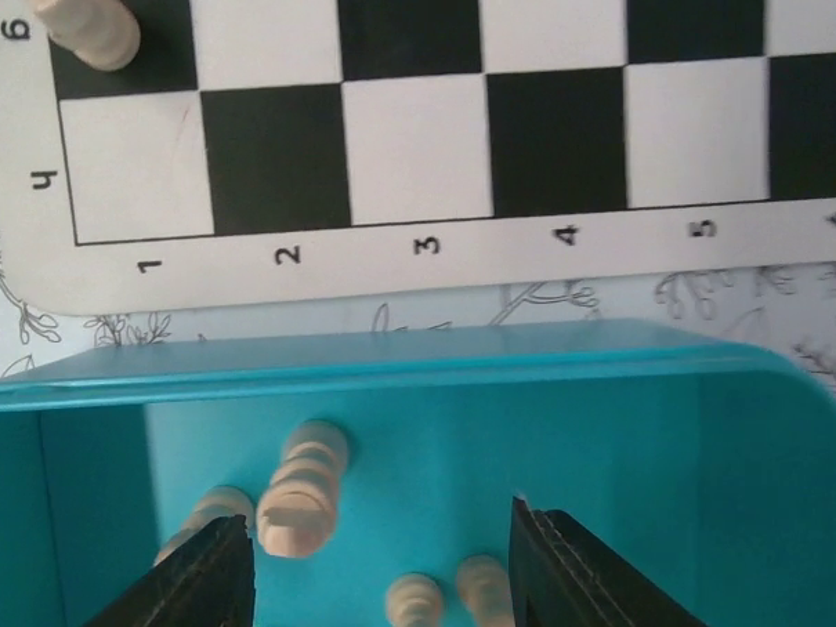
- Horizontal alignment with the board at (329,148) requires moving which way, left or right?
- Left.
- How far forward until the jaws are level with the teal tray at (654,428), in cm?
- 6.9 centimeters.
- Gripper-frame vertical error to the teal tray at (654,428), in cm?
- Down 2.3 centimeters.
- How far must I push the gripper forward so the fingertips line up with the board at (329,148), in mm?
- 90 millimeters.
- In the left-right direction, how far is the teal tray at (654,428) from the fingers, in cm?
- Right 7.2 centimeters.
